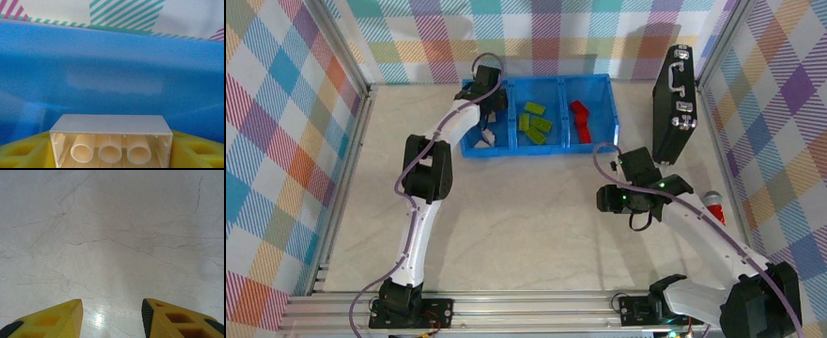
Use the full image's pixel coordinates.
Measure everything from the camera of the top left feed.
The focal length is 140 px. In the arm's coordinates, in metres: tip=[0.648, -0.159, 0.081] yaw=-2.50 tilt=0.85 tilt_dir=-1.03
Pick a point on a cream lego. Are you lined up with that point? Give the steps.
Cream lego: pixel (110, 123)
Where the gripper would land, going straight down: (111, 136)
Error right in the image: about -0.001 m
Error up in the image: about 0.007 m
Image right, in the arm's axes = (cos(yaw), sin(yaw)) = (cos(-2.50), sin(-2.50)) = (-0.801, -0.598)
Image up, in the arm's axes = (-sin(yaw), cos(yaw)) = (0.598, -0.801)
Move = error right * image right + error up * image up = -0.001 * (-0.801, -0.598) + 0.007 * (0.598, -0.801) = (0.005, -0.005) m
Goal = tip + move = (0.648, -0.159) + (0.005, -0.005) = (0.653, -0.164) m
Distance to move = sqrt(0.005^2 + (-0.005)^2) = 0.007 m
Lined up (within 0.02 m)? 0.007 < 0.02, so yes
